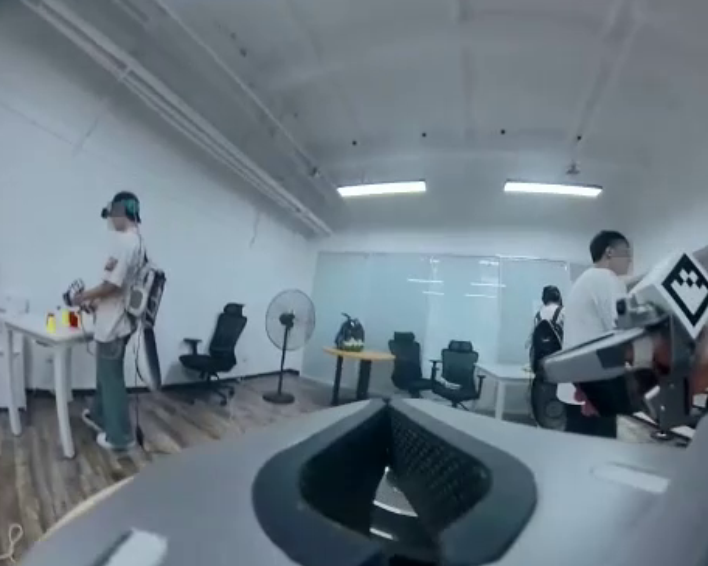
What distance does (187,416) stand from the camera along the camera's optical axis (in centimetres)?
186.9

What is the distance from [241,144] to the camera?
3066 mm

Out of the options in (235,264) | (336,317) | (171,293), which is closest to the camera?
(171,293)

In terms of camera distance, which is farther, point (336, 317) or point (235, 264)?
point (336, 317)

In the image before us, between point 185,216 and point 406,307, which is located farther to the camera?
point 406,307

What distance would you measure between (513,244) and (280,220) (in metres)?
4.02

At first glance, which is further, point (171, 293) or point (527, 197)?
point (527, 197)

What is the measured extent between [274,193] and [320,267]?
1.79 metres

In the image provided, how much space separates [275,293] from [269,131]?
253.4cm

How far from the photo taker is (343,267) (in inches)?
175.81

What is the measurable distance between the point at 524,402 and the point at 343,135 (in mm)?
5012

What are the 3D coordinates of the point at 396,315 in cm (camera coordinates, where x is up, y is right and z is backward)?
(-55.4, 71.4, -386.9)

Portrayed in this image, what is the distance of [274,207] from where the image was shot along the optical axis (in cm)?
389.5

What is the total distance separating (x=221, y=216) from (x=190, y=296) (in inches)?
45.01

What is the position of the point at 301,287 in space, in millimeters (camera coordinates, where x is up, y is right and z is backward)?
(-88, -1019, -4575)

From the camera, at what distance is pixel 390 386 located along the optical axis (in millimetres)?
3601

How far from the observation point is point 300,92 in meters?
2.65

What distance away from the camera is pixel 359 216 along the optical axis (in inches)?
180.22

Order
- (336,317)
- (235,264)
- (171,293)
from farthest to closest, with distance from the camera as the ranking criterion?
(336,317) → (235,264) → (171,293)

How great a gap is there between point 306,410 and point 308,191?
146.29 inches

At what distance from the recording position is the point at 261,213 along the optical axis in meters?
3.66

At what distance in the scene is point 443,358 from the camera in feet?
9.96

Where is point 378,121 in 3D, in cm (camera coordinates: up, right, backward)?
(232.4, 28.3, -297.6)
